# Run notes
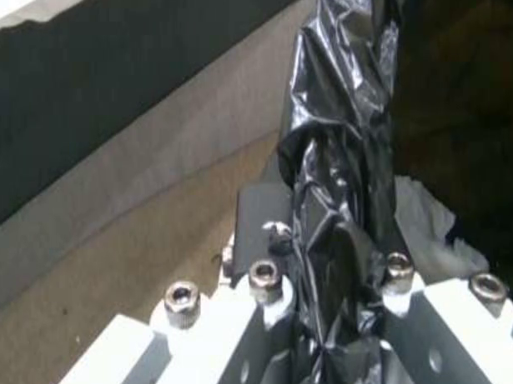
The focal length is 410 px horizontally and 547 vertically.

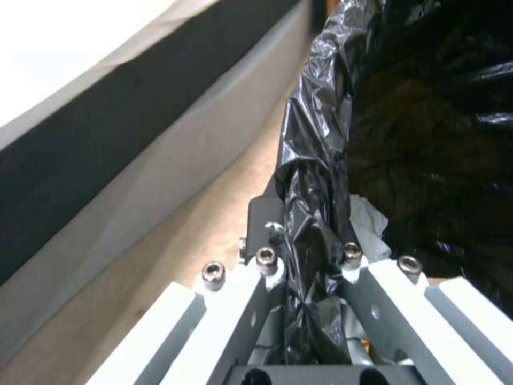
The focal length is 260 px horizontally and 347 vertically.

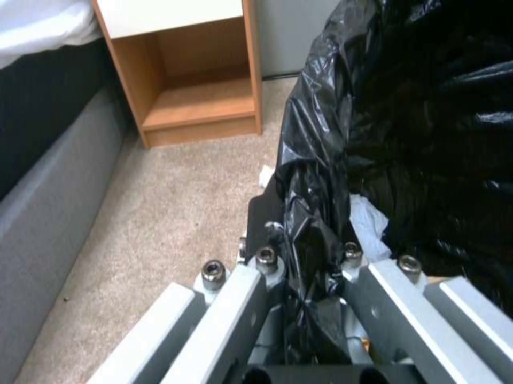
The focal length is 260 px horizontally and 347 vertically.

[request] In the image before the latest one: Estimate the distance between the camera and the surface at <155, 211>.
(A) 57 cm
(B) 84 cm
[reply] A
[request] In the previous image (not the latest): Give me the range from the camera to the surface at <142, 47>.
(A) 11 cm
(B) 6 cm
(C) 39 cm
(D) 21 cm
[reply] C
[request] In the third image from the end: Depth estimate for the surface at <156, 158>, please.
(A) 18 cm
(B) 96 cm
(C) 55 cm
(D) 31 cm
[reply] C
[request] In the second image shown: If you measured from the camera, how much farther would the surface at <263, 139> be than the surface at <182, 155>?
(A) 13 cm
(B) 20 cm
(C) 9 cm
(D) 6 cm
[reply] B
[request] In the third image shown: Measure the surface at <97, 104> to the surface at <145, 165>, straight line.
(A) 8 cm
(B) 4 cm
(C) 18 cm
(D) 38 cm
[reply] C
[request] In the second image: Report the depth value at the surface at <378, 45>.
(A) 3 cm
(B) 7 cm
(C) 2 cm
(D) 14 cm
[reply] D
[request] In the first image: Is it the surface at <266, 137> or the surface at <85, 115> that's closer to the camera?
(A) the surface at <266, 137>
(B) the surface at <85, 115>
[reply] B
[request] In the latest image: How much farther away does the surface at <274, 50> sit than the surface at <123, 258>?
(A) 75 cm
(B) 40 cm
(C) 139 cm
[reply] B
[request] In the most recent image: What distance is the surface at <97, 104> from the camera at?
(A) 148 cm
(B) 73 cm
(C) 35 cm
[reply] B
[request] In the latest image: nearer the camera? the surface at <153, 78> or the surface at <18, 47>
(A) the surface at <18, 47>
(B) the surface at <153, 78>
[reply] A
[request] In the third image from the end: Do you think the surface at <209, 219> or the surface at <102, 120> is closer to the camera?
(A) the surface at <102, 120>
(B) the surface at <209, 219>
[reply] A
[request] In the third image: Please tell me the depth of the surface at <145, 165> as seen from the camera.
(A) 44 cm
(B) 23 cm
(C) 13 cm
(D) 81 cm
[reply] D
